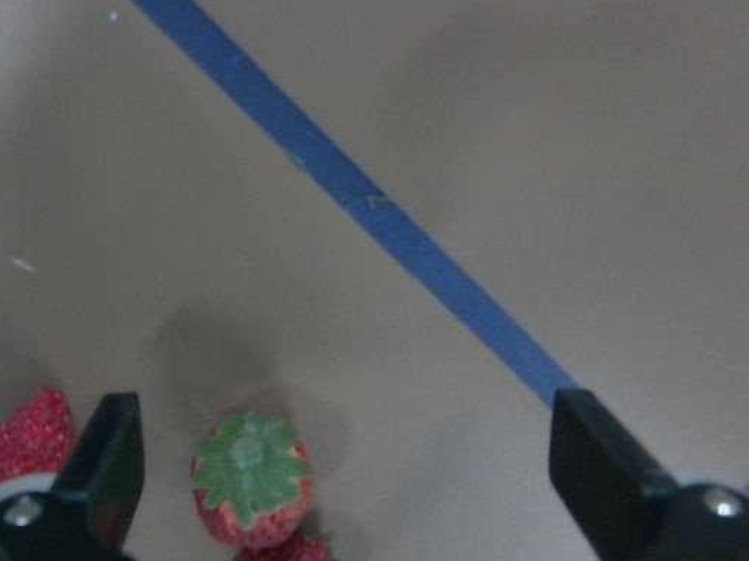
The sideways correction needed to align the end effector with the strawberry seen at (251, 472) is 2 cm to the left.
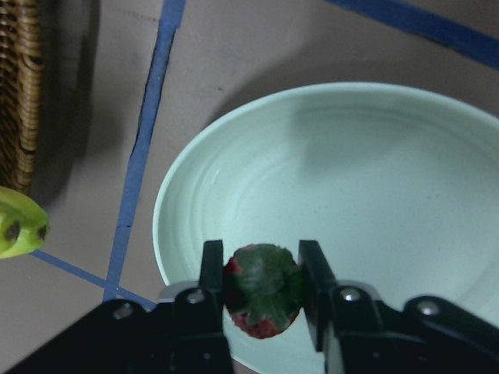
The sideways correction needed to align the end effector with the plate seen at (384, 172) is 5 cm to the right.
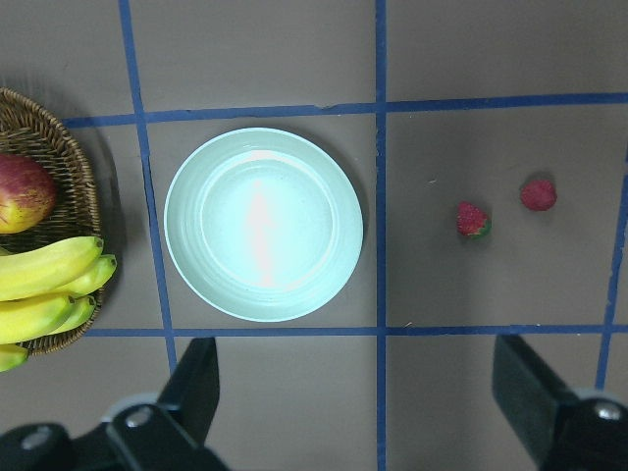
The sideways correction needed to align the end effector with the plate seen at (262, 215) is 8 cm to the left.
